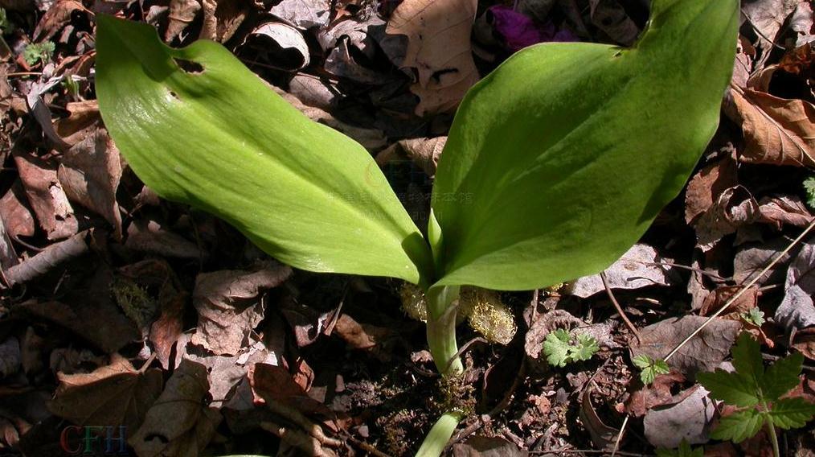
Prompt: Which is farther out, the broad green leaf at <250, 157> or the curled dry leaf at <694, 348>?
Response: the curled dry leaf

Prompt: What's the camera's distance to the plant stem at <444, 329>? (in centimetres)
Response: about 33.7 centimetres

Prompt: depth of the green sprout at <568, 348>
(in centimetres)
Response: about 35.9 centimetres

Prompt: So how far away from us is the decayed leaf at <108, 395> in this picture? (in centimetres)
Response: about 37.8 centimetres

